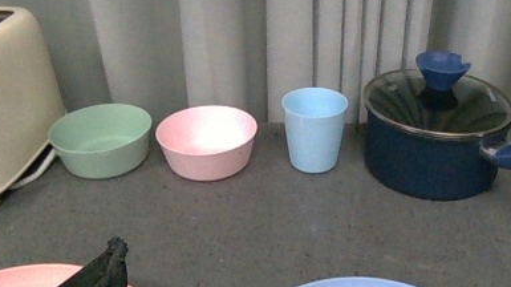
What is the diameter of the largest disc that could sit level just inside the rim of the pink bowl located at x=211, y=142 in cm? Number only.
10.9
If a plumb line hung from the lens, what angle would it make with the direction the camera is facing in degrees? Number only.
59
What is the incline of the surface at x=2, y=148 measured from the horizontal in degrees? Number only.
86
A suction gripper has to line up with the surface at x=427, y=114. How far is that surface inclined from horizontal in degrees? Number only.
2
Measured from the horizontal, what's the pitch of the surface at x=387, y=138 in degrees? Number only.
84
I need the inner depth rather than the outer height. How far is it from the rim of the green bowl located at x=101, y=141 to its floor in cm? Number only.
3.4
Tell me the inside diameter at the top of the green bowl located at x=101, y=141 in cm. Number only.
10.9
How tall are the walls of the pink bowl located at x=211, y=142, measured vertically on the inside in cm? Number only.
3.7
